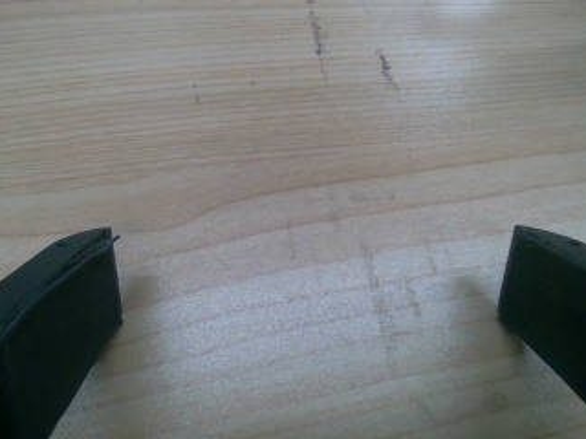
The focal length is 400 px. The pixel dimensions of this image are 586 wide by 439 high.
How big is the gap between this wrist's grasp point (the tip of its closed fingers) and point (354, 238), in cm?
1.5

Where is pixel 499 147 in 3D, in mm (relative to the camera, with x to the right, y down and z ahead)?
(66, -23, 131)

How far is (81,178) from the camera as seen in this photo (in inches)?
4.65

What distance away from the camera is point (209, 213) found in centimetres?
11.6

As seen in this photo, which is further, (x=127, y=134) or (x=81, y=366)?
(x=127, y=134)

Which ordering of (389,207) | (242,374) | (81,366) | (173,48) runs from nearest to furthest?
(81,366)
(242,374)
(389,207)
(173,48)

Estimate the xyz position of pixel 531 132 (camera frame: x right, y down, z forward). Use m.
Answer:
(0.078, -0.028, 0.134)

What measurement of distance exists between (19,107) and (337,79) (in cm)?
10.9

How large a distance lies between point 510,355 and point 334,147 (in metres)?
0.075

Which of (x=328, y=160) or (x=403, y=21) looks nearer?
(x=328, y=160)

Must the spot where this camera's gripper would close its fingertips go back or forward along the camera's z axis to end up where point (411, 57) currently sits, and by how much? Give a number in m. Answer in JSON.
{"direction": "forward", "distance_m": 0.032}

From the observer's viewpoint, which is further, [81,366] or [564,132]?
[564,132]

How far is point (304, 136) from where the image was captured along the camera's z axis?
0.129 meters

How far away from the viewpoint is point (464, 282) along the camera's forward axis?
0.111m

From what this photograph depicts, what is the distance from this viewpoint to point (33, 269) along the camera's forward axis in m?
0.066

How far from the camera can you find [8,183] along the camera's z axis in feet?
0.381

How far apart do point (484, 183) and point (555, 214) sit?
2.2 cm

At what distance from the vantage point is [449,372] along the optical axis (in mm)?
101

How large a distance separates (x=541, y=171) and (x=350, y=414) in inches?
3.72

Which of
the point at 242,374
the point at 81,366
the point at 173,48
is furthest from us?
the point at 173,48

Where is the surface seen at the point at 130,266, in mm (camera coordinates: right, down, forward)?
(-45, 13, 108)

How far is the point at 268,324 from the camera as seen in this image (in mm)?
103

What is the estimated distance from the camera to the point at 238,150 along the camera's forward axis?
0.126 metres

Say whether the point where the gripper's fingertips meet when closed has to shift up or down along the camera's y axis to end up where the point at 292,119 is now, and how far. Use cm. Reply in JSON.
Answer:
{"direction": "up", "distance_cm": 4.0}

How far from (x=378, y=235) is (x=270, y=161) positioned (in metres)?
0.040

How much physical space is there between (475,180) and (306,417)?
0.085 metres

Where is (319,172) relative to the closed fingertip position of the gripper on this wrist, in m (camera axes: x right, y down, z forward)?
(0.006, -0.022, 0.010)
